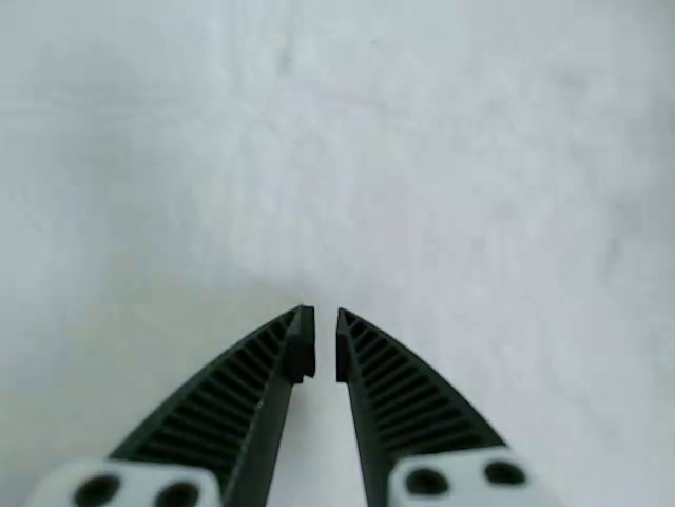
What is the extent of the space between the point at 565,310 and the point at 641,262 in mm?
27

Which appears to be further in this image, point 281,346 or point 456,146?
point 456,146

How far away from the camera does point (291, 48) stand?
17.2 cm

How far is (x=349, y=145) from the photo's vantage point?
0.532ft

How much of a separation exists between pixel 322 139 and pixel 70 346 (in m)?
0.11

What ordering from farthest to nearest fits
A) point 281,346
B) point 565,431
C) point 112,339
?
point 112,339 → point 565,431 → point 281,346

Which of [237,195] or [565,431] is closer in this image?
[565,431]

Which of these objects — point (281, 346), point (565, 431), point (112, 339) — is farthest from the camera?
point (112, 339)

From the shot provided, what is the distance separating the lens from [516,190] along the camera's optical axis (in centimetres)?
15.2

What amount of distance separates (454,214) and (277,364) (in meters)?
0.08

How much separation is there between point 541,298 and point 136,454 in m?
0.12

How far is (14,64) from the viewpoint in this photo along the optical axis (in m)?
0.19

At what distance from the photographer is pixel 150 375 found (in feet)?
0.52

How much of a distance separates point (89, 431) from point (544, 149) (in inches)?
6.87

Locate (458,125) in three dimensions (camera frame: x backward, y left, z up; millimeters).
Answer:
(-158, -40, 42)

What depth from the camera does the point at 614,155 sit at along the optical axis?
149 mm

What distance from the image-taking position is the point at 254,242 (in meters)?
0.16

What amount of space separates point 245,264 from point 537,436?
10.4 cm

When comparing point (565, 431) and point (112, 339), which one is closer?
point (565, 431)

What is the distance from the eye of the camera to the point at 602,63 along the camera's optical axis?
155 mm

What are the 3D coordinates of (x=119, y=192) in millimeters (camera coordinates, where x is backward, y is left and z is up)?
(-171, 78, 21)

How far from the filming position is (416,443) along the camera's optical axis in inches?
3.30

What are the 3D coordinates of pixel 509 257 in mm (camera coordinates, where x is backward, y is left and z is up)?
(-148, -53, -2)
